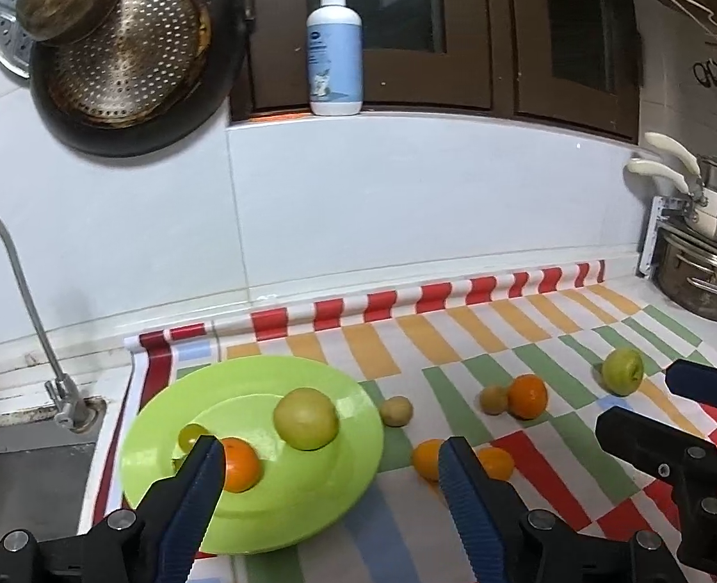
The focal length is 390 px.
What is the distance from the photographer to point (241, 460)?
25.2 cm

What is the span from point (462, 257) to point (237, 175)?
310mm

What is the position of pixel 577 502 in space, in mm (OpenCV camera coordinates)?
(174, 156, 239)

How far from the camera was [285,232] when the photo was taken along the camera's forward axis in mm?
441

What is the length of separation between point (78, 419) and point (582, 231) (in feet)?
2.520

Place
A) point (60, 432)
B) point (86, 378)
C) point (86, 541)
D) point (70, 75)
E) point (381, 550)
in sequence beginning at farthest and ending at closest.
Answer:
point (86, 378)
point (60, 432)
point (70, 75)
point (381, 550)
point (86, 541)

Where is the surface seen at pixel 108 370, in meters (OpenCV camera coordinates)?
(-0.307, 0.090, 0.407)

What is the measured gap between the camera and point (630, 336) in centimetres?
45.3

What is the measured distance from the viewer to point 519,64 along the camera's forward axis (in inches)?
19.73

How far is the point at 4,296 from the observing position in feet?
1.118

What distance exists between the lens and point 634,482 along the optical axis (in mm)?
244

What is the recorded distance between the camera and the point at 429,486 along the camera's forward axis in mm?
268

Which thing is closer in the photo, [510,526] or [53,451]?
[510,526]

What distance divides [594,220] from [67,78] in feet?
2.456

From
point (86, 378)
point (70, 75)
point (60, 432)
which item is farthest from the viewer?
point (86, 378)

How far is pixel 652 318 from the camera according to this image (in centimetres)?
48.1

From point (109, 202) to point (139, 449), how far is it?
0.261 m

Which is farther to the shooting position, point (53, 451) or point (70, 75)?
point (53, 451)

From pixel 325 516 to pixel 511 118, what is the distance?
0.583m

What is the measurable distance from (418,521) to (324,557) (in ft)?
0.234

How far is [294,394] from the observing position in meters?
0.294

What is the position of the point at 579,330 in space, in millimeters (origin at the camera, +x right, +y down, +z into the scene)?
(299, 44, 469)

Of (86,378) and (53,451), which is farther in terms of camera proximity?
(86,378)
